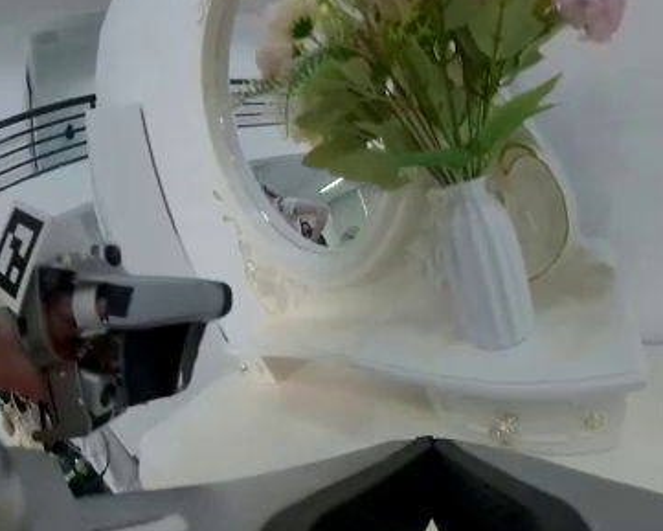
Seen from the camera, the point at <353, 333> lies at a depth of 381 mm.
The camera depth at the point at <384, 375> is 252 mm.
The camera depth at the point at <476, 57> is 137 mm.
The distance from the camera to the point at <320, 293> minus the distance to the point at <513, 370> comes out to 363 mm.
